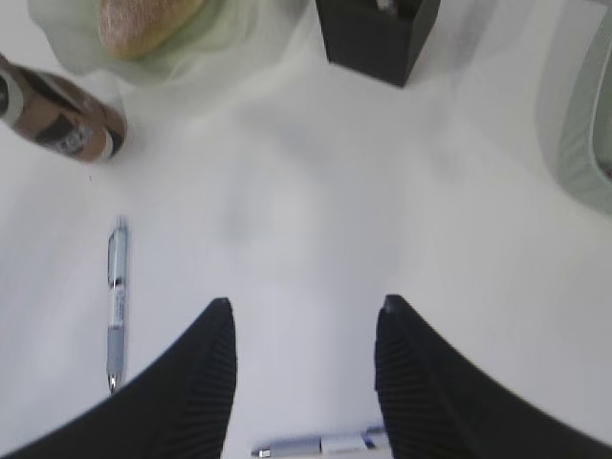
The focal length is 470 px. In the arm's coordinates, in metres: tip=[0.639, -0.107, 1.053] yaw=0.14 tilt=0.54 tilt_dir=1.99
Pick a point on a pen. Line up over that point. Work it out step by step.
Pen: at (118, 243)
Spot straight below the gripper: (350, 272)
Error right in the image: about -0.200 m
Error up in the image: about 0.026 m
Image right, in the arm's axes = (cos(yaw), sin(yaw)) = (cos(0.14), sin(0.14)) = (0.990, 0.140)
Image up, in the arm's axes = (-sin(yaw), cos(yaw)) = (-0.140, 0.990)
Move = error right * image right + error up * image up = -0.200 * (0.990, 0.140) + 0.026 * (-0.140, 0.990) = (-0.202, -0.002) m
Target = tip + move = (0.639, -0.107) + (-0.202, -0.002) = (0.437, -0.109) m
Length of the move = sqrt((-0.202)^2 + (-0.002)^2) = 0.202 m
Already lined up (within 0.02 m)? 0.202 >= 0.02, so no
